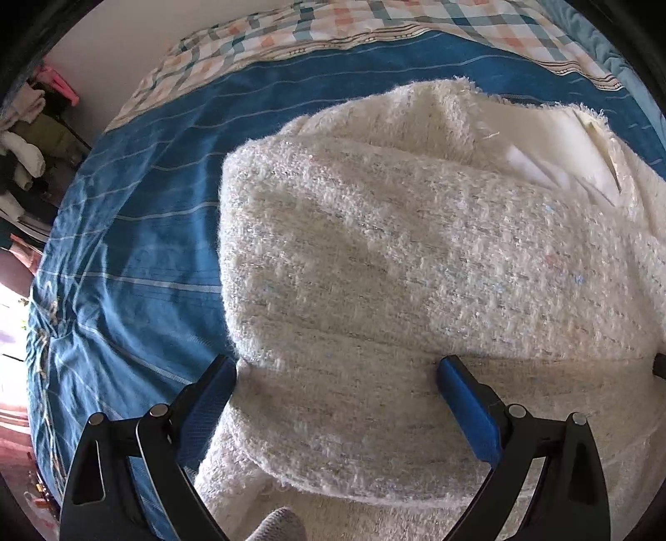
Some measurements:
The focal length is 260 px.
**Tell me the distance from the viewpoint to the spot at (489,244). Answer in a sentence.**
The distance from the camera to the spot at (489,244) is 10.3 centimetres.

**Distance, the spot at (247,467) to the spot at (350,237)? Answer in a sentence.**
The vector from the spot at (247,467) to the spot at (350,237) has a length of 12.3 centimetres.

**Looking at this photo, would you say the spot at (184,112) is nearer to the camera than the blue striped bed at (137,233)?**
No

